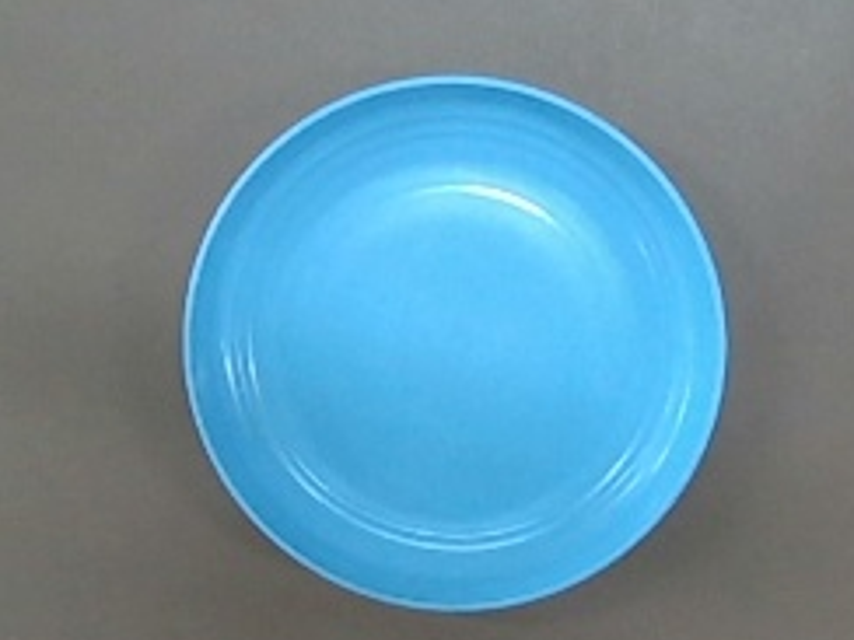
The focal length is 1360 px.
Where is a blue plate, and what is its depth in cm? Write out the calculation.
Pixel: (456, 344)
Opposite edges: (183, 344), (726, 344)
Span in the image = 726 - 183 = 543 px
Real span ≈ 19.7 cm
Distance from the camera = focal length * real span / span in the image = 1360 * 19.7 / 543 = 49.3 cm
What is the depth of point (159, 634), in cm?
54.4
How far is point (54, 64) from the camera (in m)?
0.51
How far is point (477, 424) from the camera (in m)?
0.51
